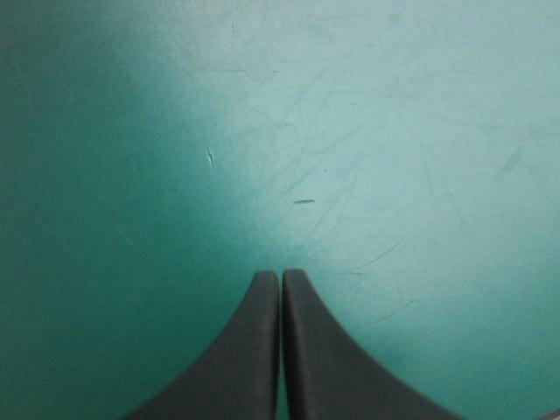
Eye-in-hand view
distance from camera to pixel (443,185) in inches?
About 8.0 inches

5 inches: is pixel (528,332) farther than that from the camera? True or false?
True

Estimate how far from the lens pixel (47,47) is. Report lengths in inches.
About 8.4 inches

